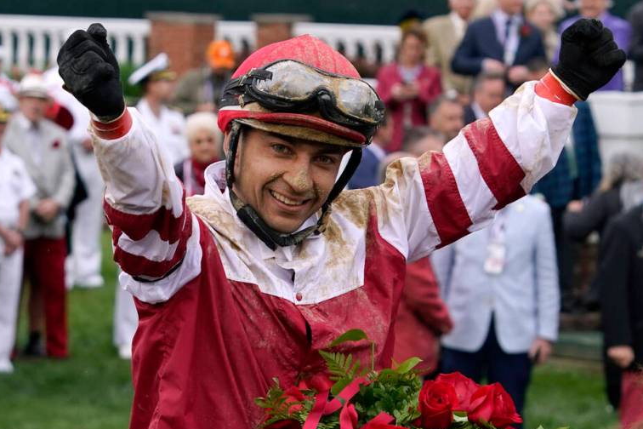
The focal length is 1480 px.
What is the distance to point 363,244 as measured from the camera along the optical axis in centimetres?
350

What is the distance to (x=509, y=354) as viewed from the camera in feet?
25.1

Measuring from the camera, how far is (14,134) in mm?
10996

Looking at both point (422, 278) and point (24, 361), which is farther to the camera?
point (24, 361)

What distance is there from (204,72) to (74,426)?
485 cm

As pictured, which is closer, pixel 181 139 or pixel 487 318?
pixel 487 318

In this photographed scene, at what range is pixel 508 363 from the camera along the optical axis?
7.68 m

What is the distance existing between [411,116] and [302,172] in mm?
8362

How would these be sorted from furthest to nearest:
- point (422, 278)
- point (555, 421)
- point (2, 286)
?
point (2, 286) → point (555, 421) → point (422, 278)

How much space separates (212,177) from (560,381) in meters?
6.94

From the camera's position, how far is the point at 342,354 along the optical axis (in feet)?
10.7

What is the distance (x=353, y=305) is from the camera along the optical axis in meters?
3.41

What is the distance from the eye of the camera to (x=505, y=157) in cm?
348

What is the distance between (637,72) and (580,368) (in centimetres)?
383

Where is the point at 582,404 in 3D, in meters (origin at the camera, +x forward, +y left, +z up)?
(9.34, -1.65, -1.21)

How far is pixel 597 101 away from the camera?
1211 centimetres

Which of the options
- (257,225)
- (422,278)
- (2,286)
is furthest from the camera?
(2,286)

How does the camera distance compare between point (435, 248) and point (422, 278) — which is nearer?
point (435, 248)

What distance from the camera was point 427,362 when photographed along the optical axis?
737 centimetres

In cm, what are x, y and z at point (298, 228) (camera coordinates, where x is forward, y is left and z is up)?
(339, 5, -3)

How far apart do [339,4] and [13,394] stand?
1233 cm

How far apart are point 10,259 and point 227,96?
289 inches

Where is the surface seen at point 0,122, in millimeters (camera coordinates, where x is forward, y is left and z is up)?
(10215, 2217, 631)
